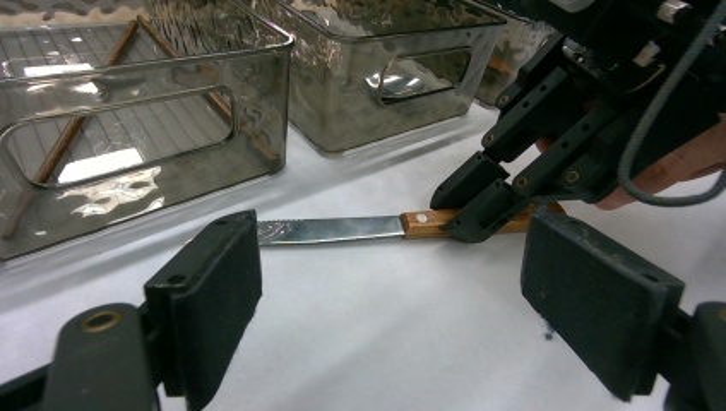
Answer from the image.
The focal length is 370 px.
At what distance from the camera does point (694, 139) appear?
Somewhere near 6 in.
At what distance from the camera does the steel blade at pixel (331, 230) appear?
Somewhere near 8 in.
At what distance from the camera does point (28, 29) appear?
Somewhere near 12 in.
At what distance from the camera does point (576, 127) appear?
Somewhere near 6 in.
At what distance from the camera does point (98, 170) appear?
Somewhere near 8 in.
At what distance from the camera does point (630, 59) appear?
Somewhere near 6 in.
